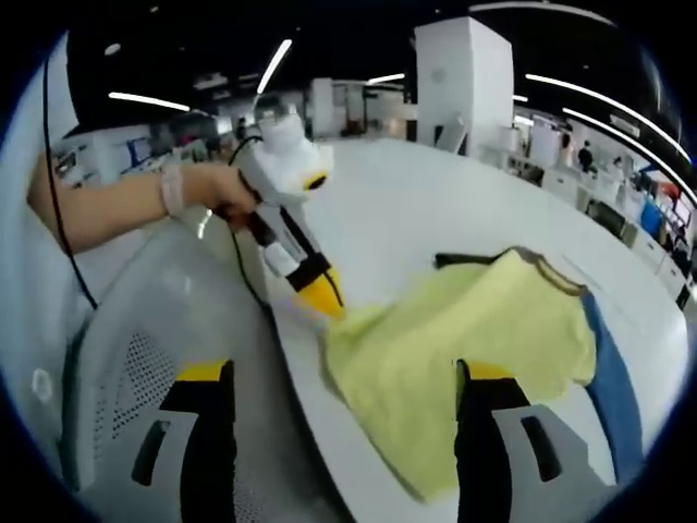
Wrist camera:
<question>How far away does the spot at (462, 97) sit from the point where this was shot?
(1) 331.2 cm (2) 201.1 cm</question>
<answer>2</answer>
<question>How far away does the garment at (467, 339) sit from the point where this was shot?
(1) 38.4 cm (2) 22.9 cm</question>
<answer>2</answer>
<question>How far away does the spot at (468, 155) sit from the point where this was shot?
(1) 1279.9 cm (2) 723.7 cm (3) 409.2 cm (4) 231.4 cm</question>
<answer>4</answer>
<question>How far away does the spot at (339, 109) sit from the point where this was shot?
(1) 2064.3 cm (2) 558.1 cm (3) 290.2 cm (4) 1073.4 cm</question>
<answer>2</answer>
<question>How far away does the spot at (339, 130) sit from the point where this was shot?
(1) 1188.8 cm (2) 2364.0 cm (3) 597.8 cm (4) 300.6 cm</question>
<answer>3</answer>
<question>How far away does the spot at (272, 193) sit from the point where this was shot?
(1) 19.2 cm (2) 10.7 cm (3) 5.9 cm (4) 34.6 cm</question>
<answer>1</answer>
